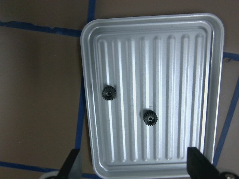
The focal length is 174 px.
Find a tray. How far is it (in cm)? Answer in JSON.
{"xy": [89, 44], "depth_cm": 25.3}
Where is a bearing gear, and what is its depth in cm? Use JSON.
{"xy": [149, 117], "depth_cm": 27.3}
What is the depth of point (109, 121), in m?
0.282
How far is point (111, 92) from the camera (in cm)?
26.0
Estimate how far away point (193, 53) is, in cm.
25.5
